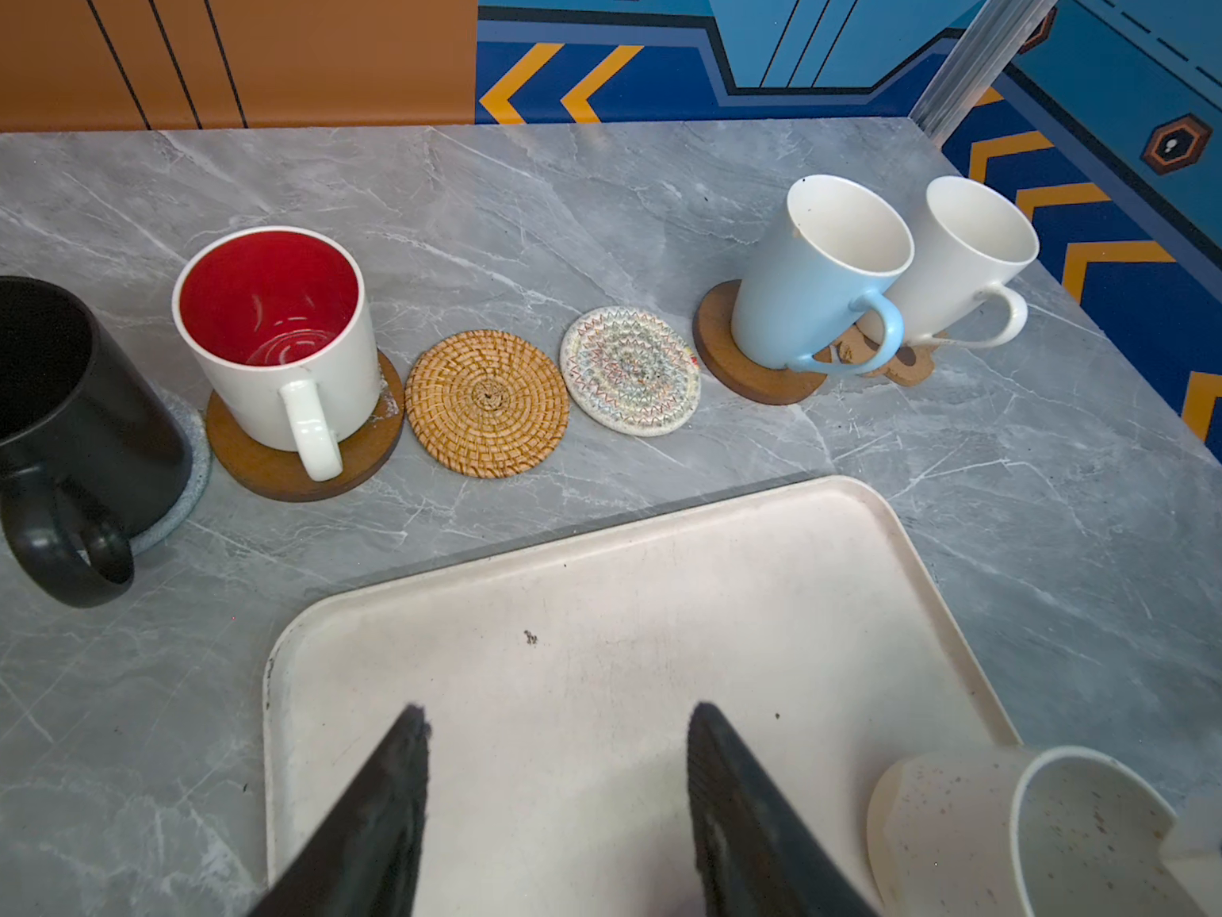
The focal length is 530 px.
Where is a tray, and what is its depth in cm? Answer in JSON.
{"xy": [767, 604], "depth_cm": 32.1}
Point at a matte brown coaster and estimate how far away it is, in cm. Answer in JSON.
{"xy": [909, 366], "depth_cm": 43.6}
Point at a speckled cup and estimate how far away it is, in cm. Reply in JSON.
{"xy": [1000, 832], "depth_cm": 20.6}
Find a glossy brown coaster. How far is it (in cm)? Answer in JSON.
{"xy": [265, 469], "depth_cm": 29.8}
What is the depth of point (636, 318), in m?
0.409
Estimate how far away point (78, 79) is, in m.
0.406
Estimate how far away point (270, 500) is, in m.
0.302
